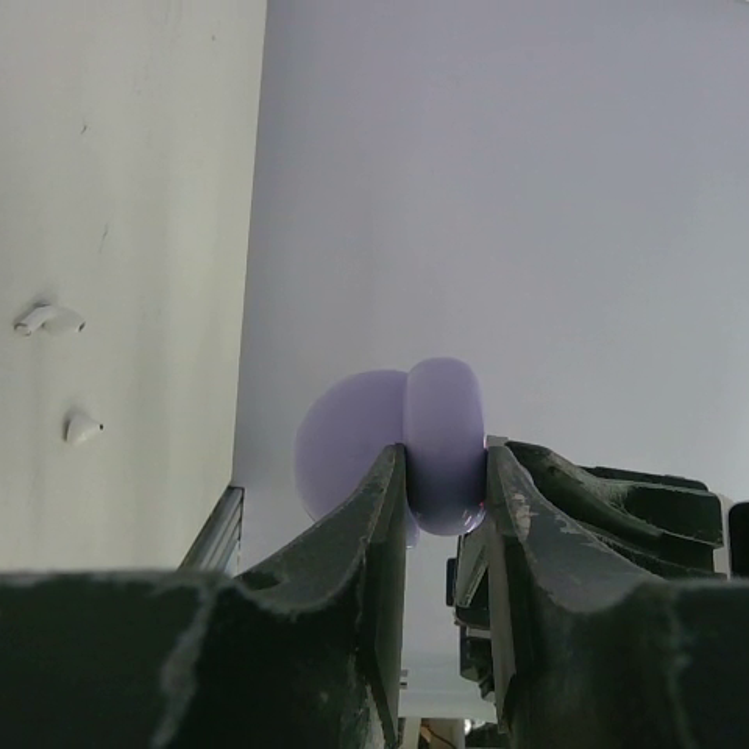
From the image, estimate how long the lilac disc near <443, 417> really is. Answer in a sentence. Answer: At its longest, the lilac disc near <443, 417> measures roughly 4.2 centimetres.
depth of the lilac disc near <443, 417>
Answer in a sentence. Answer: The depth at the lilac disc near <443, 417> is 14.0 centimetres.
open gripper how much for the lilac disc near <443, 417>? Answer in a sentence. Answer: Edge to edge, the lilac disc near <443, 417> spans 1.8 centimetres.
